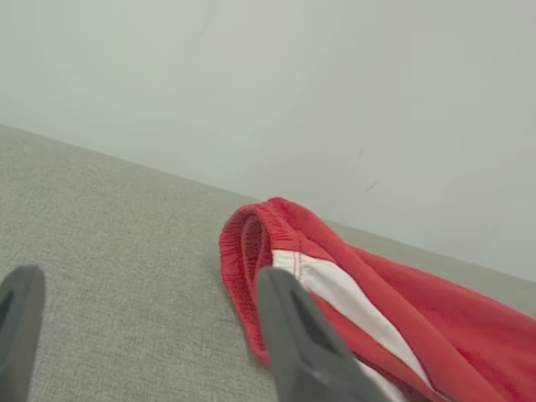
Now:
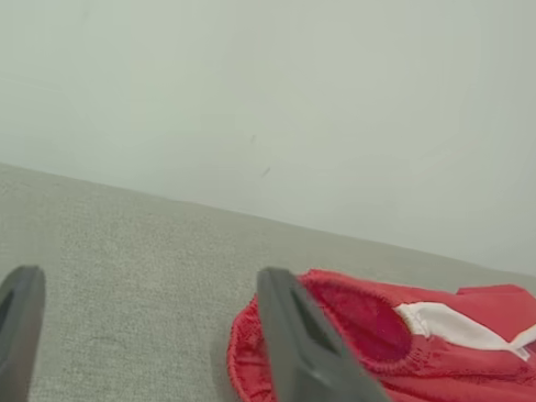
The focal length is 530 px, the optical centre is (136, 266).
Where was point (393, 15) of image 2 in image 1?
[523, 40]
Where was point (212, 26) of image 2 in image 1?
[334, 42]
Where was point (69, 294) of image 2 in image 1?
[196, 280]
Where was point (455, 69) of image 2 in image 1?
out of view
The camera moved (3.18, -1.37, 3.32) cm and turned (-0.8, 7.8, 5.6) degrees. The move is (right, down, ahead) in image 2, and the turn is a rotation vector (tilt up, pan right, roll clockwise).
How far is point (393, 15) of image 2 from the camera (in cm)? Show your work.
Same point in image 1: (523, 40)
Lens distortion: too large to triangulate
Estimated depth ≈ 60.5 cm
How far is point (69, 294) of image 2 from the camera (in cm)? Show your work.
Same point in image 1: (196, 280)
Lens distortion: small
Corrected for the turn = (196, 280) rotated by (0.8, -7.8, -5.6) degrees = (124, 270)
Disparity in x = 124 - 69 = 55 px
Pixels from centre = 124 - 136 = -12 px
Depth = (focal length * move right - pixels from centre * move ahead) / disparity = (530 * 3.18 - (-12) * 3.32) / 55 = (1685.4 - (-39.84)) / 55 = 1725.24 / 55 = 31.4 cm
